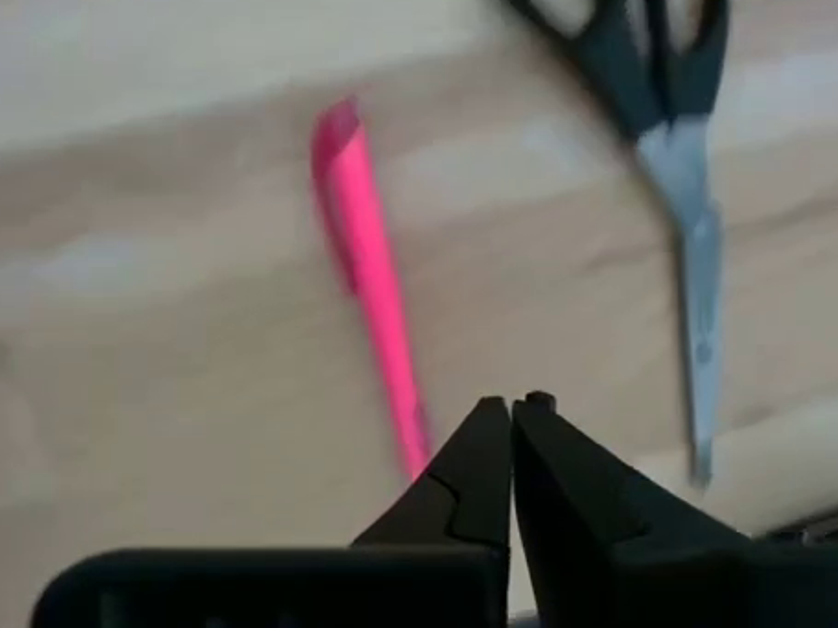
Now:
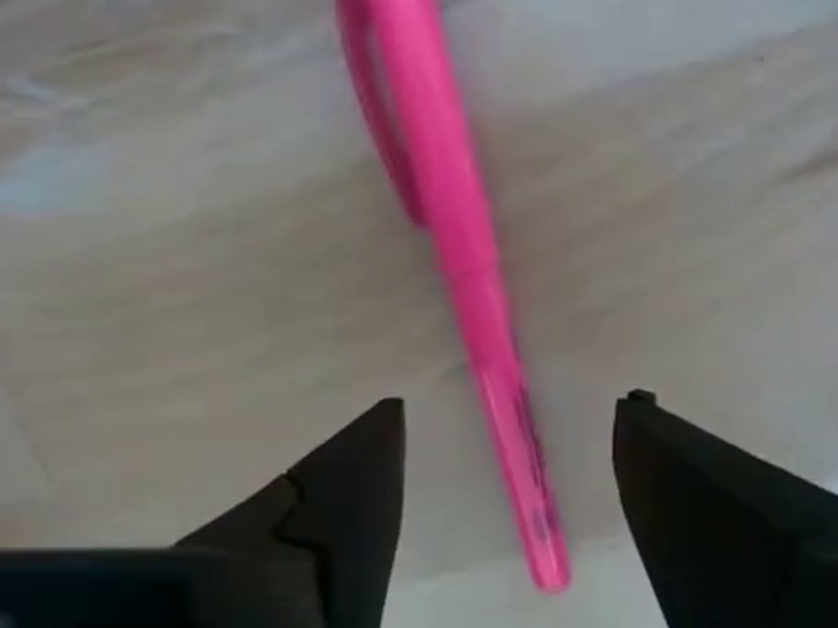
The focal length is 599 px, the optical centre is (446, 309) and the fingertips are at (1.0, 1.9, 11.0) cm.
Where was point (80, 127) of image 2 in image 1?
[109, 227]
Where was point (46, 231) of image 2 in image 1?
[81, 294]
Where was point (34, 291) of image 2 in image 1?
[67, 336]
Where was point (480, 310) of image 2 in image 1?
[392, 351]
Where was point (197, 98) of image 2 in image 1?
[200, 210]
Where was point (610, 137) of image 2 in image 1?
[471, 243]
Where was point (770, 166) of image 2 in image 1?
[564, 263]
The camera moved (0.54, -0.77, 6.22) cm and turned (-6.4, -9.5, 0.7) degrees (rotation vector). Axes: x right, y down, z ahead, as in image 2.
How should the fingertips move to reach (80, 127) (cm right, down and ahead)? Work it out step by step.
Same point in image 1: (109, 227)
Lens distortion: small
Without the rotation = (109, 227) rotated by (6.4, 9.5, -0.7) degrees = (223, 170)
Shift in x = 223 - 80 = 143 px
Pixels from centre = 223 - 446 = -223 px
Depth = (focal length * move right - pixels from centre * move ahead) / shift = (599 * 0.54 - (-223) * 6.22) / 143 = (323.46 - (-1387.06)) / 143 = 1710.52 / 143 = 12.0 cm
Right of the camera = (x - centre x) * depth / focal length = (80 - 446) * 12.0 / 599 = -7.3 cm
Down from the camera = (y - centre y) * depth / focal length = (127 - 309) * 12.0 / 599 = -3.6 cm
From the fingertips = (right, down, depth) - fingertips = (-7.3, -3.6, 12.0) - (1.0, 1.9, 11.0) = (-8.3, -5.5, 1.0) cm
Between the fingers? no
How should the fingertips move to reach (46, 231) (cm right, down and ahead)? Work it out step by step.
Same point in image 1: (81, 294)
Lens distortion: small
Without the rotation = (81, 294) rotated by (6.4, 9.5, -0.7) degrees = (203, 234)
Shift in x = 203 - 46 = 157 px
Pixels from centre = 203 - 446 = -243 px
Depth = (focal length * move right - pixels from centre * move ahead) / shift = (599 * 0.54 - (-243) * 6.22) / 157 = (323.46 - (-1511.46)) / 157 = 1834.92 / 157 = 11.7 cm
Right of the camera = (x - centre x) * depth / focal length = (46 - 446) * 11.7 / 599 = -7.8 cm
Down from the camera = (y - centre y) * depth / focal length = (231 - 309) * 11.7 / 599 = -1.5 cm
From the fingertips = (right, down, depth) - fingertips = (-7.8, -1.5, 11.7) - (1.0, 1.9, 11.0) = (-8.8, -3.4, 0.7) cm
Between the fingers? no
